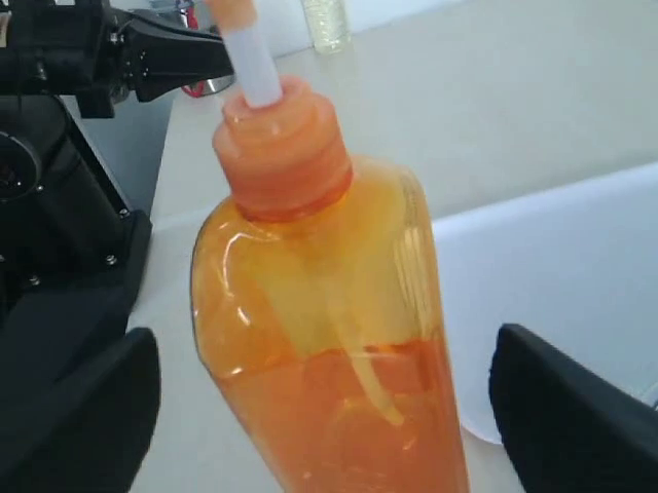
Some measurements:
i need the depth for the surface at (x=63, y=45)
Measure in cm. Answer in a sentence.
Measured from the camera, the surface at (x=63, y=45) is 33.6 centimetres away.

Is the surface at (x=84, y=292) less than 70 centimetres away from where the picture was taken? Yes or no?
Yes.

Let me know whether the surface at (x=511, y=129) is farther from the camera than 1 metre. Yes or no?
No.

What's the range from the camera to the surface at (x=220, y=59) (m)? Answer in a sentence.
The range from the camera to the surface at (x=220, y=59) is 0.370 metres.

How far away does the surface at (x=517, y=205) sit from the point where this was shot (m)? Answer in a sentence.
The camera is separated from the surface at (x=517, y=205) by 0.433 metres.

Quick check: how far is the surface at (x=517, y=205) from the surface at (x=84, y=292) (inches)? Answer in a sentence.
A straight line from the surface at (x=517, y=205) to the surface at (x=84, y=292) would be 15.1 inches long.

